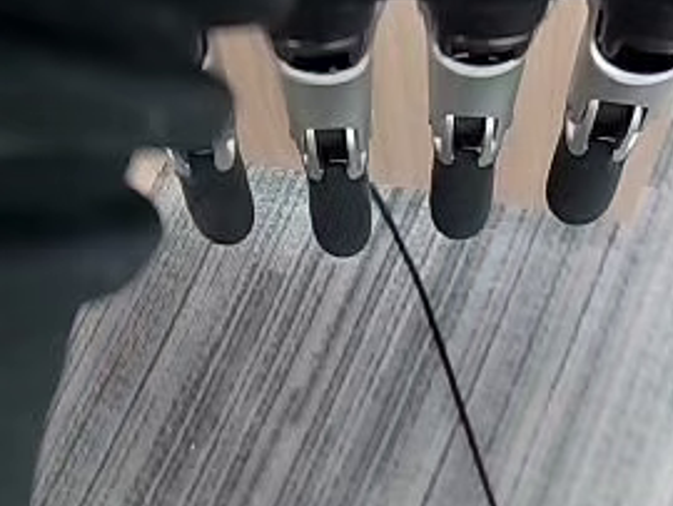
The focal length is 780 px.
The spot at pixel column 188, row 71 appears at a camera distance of 6.8 cm.
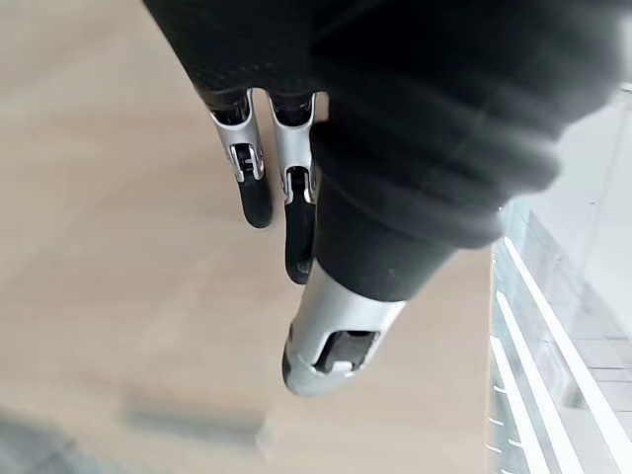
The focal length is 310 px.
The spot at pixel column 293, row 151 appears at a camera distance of 14.4 cm.
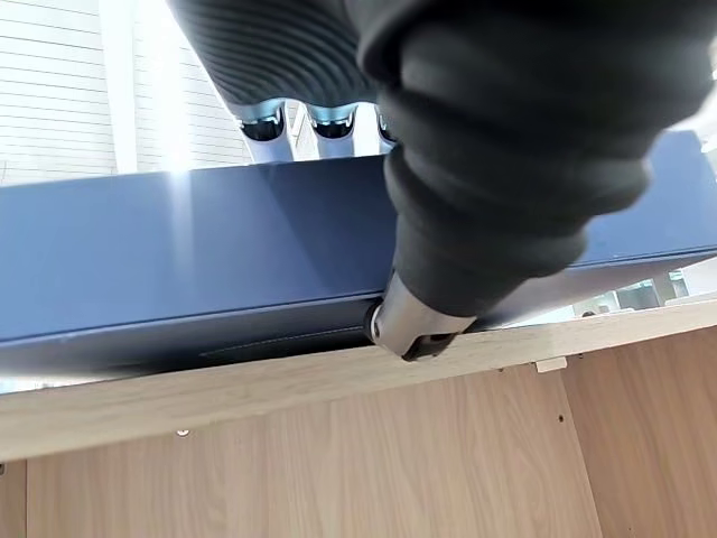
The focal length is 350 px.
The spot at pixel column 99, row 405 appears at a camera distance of 12.2 cm.
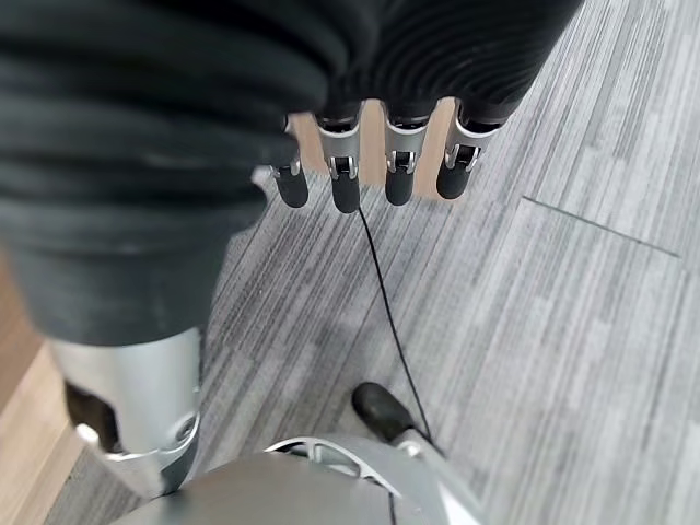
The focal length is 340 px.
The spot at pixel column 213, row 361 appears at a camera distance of 60.8 cm.
